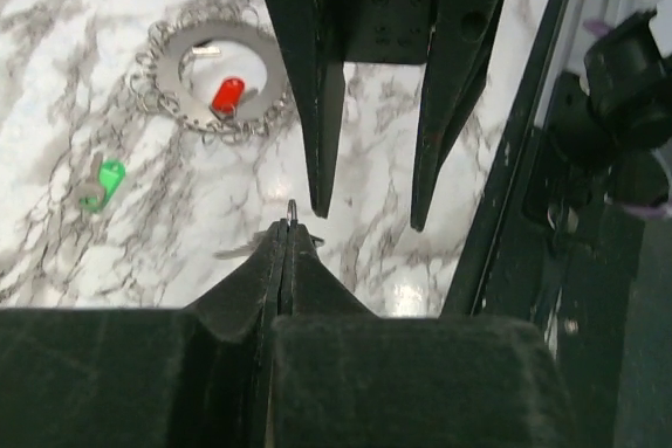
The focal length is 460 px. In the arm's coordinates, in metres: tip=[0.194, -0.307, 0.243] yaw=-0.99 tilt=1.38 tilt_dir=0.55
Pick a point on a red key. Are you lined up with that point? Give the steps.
Red key: pixel (226, 101)
Where the gripper would land if lowered vertically: (265, 345)
Error right in the picture ≈ -0.045 m
Error up in the picture ≈ 0.214 m
Picture right, in the arm's axes = (cos(yaw), sin(yaw)) = (cos(-0.99), sin(-0.99)) = (0.549, -0.836)
Picture up, in the arm's axes = (-sin(yaw), cos(yaw)) = (0.836, 0.549)
Move = error right × picture right + error up × picture up = -0.045 × (0.549, -0.836) + 0.214 × (0.836, 0.549) = (0.154, 0.155) m
New position = tip + move = (0.194, -0.307) + (0.154, 0.155) = (0.348, -0.152) m
Distance to move = √(0.154² + 0.155²) = 0.218 m
Lined up (within 0.02 m)? 0.218 ≥ 0.02, so no
